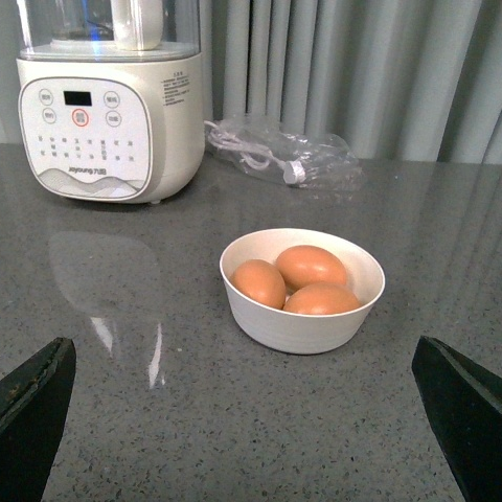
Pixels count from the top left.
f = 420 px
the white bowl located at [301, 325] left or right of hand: Right
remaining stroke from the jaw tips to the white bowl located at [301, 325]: 5.2 in
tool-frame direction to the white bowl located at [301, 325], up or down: Down
